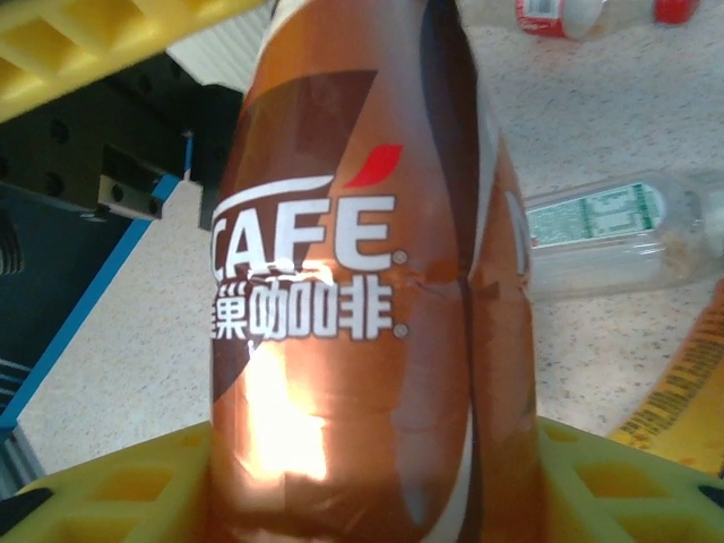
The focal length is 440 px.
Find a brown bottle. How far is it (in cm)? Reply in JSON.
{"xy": [376, 389], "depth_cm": 5.7}
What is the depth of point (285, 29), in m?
0.068
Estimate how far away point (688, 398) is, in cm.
18.5
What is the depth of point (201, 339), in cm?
44.8
